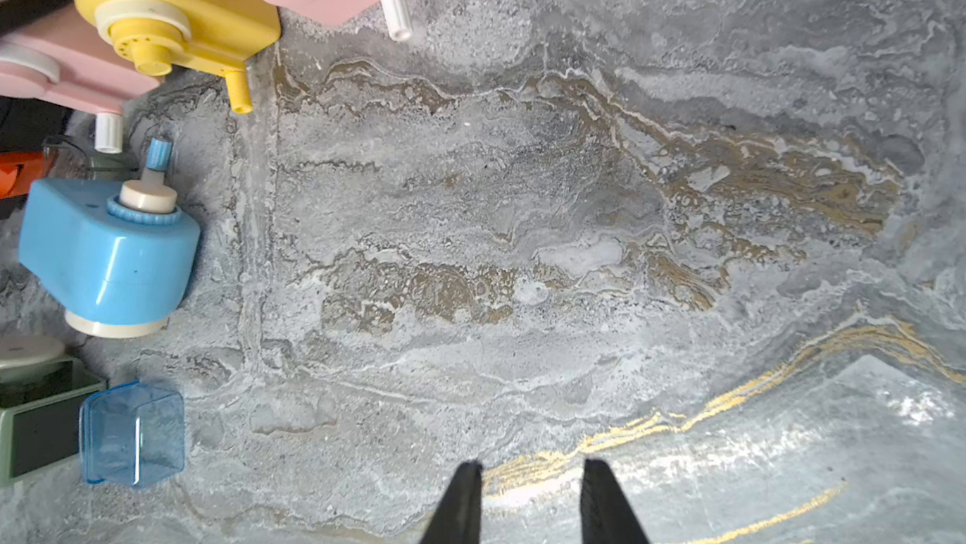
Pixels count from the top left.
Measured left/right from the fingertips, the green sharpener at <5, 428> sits 33 centimetres left.
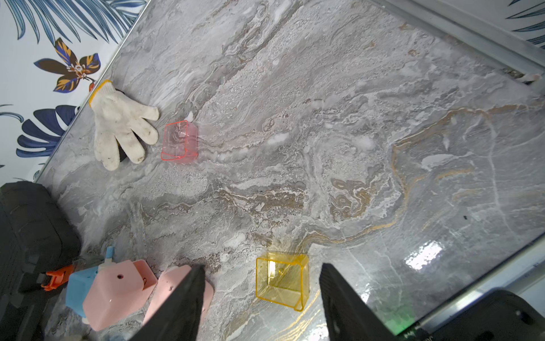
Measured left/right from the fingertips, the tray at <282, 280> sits 2 centimetres right.
